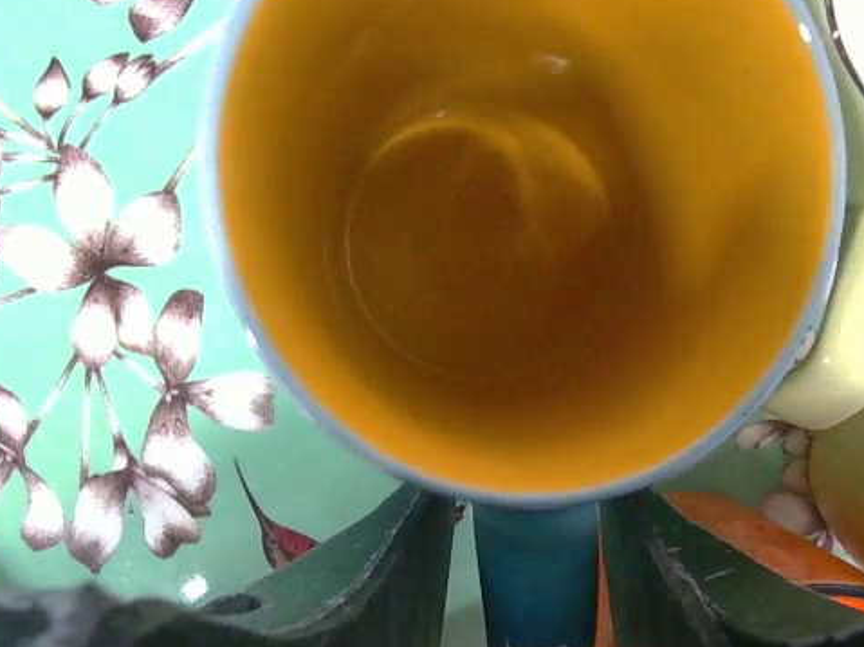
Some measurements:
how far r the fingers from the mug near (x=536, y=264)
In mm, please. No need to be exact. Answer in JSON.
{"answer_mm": 63}
